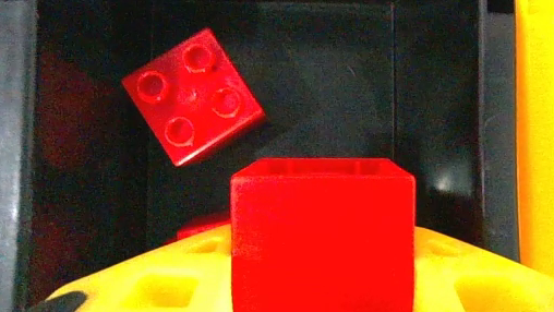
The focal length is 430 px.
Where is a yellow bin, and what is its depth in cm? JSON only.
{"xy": [539, 131], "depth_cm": 10.0}
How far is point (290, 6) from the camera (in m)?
0.173
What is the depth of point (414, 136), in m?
0.149
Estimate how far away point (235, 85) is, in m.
0.131
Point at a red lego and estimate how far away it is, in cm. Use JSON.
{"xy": [323, 229], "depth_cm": 6.8}
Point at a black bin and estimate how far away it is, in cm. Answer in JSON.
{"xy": [497, 76], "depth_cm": 10.0}
